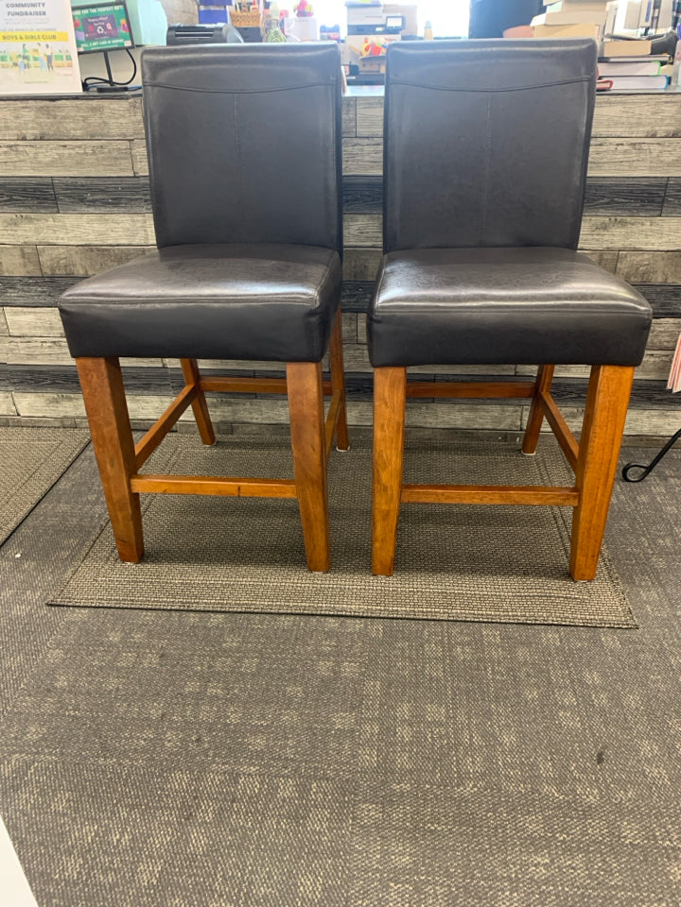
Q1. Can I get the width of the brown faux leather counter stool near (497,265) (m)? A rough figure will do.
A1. 0.5m

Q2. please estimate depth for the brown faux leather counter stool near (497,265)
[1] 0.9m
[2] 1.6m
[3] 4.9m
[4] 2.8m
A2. [2]

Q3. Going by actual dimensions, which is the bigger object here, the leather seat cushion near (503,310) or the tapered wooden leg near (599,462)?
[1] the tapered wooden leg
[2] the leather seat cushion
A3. [2]

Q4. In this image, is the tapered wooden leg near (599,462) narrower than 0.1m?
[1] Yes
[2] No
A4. [1]

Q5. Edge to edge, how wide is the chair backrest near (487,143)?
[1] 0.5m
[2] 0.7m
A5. [1]

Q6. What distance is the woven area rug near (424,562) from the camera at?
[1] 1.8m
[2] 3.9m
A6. [1]

